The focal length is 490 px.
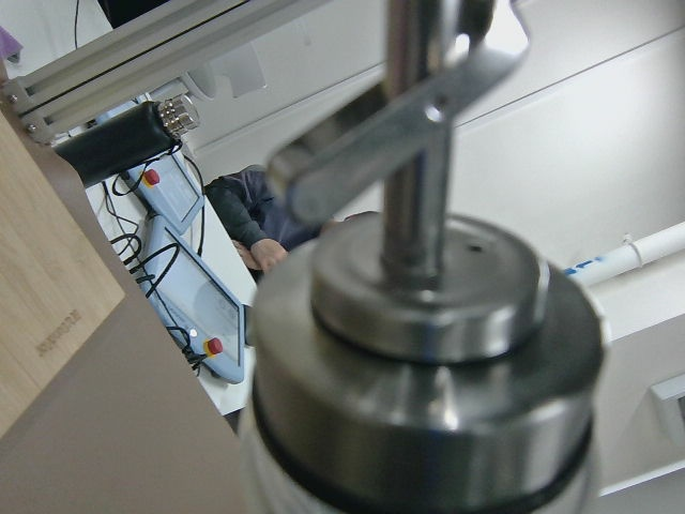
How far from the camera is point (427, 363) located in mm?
142

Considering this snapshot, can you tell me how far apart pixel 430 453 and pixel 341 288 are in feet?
0.172

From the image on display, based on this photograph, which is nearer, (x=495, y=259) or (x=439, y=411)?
(x=439, y=411)

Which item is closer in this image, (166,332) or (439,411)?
(439,411)

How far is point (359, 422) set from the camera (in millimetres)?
135

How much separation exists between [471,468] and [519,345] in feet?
0.127

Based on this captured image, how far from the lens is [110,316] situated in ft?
1.760

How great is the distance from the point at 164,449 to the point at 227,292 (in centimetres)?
53.7

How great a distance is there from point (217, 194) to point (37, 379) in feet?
3.734

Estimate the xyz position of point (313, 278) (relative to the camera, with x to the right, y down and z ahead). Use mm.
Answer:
(-10, 8, 163)

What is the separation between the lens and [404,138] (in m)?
0.135

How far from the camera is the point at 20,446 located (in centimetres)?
37.2

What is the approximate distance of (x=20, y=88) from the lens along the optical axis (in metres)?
0.504

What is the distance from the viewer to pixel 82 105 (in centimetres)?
51.5

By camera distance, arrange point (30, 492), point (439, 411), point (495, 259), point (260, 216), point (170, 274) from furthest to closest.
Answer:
1. point (260, 216)
2. point (170, 274)
3. point (30, 492)
4. point (495, 259)
5. point (439, 411)

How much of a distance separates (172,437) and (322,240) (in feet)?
1.552

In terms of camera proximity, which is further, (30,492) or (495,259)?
(30,492)

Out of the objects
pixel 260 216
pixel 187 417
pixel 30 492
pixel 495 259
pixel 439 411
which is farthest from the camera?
pixel 260 216

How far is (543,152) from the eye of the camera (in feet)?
8.169

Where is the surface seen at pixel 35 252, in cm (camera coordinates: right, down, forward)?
(-27.7, -0.3, 44.5)

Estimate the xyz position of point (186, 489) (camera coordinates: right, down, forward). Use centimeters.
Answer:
(-17.1, 25.6, 54.0)

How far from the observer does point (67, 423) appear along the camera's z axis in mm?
424

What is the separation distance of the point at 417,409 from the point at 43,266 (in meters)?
0.429
